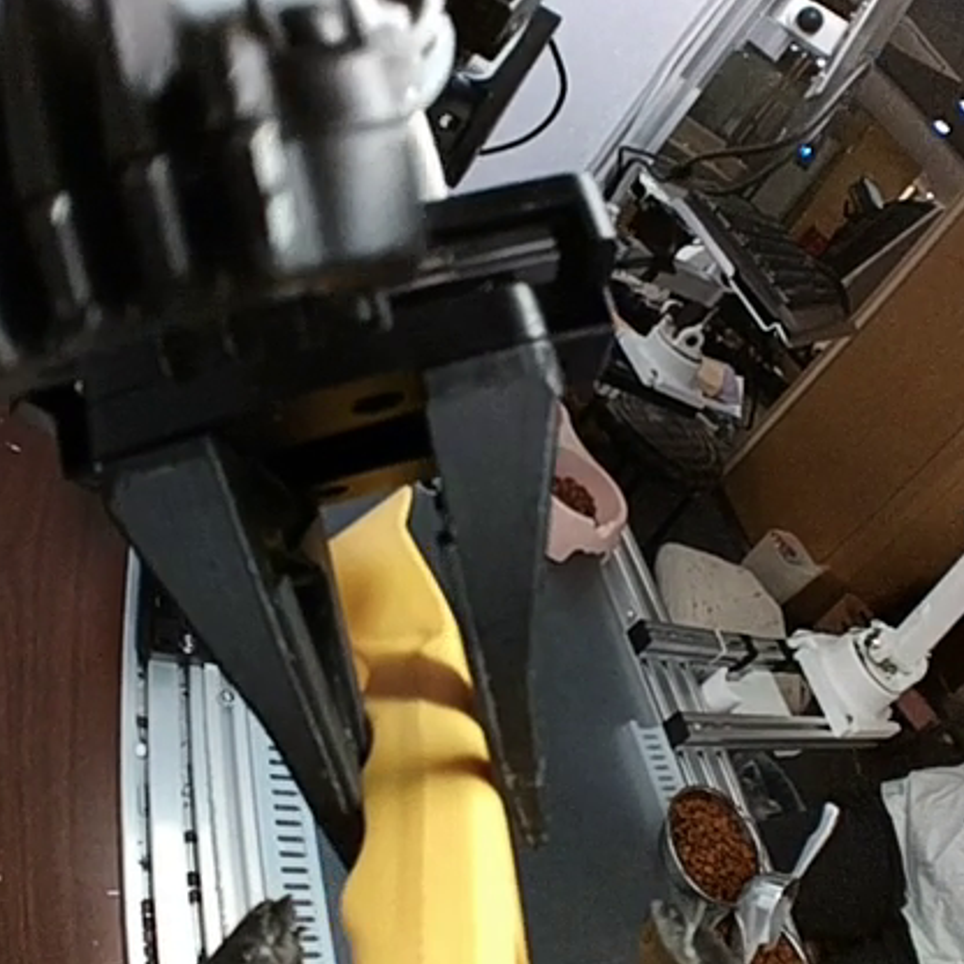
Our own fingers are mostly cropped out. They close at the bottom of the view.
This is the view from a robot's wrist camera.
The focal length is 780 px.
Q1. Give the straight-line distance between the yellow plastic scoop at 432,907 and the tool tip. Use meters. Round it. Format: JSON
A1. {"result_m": 0.01}

